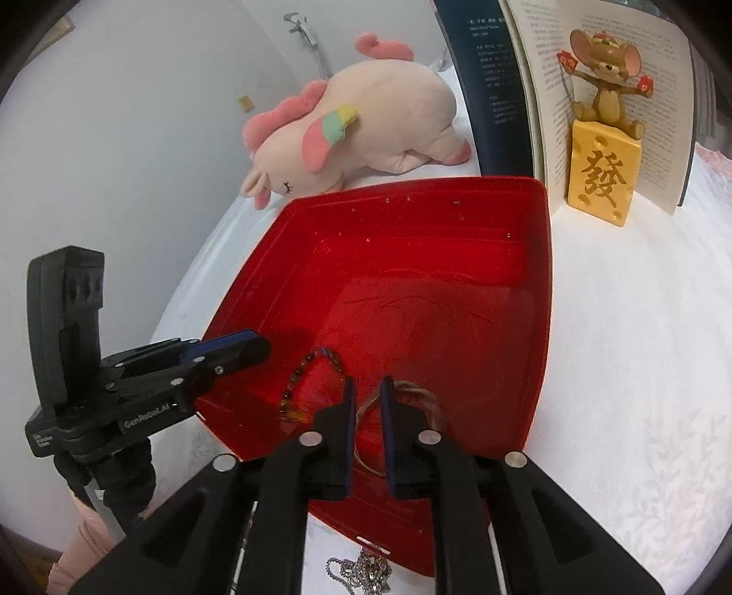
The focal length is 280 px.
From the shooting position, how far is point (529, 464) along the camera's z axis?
6.2cm

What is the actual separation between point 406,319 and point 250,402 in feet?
0.546

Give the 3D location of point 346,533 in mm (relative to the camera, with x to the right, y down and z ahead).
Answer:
(-9, 100, 98)

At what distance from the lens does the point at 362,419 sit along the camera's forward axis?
7.57 inches

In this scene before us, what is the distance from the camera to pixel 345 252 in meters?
0.300

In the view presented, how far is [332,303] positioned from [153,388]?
0.607 ft

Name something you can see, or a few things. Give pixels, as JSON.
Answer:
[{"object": "rope bracelet", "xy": [426, 398]}, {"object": "silver chain", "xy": [362, 572]}, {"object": "open book", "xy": [522, 91]}, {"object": "bead bracelet", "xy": [287, 394]}]

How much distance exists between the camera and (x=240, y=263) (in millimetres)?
400

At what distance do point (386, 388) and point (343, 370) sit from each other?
0.116 meters

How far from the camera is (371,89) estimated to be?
0.767 feet

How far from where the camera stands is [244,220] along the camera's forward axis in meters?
0.494

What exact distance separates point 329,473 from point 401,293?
0.602 feet

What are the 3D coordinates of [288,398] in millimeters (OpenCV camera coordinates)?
(-66, 75, 228)

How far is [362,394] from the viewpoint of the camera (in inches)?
8.03

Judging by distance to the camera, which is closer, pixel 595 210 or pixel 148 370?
pixel 148 370

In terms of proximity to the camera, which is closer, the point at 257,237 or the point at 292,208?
the point at 292,208

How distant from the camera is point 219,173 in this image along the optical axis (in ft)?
3.533
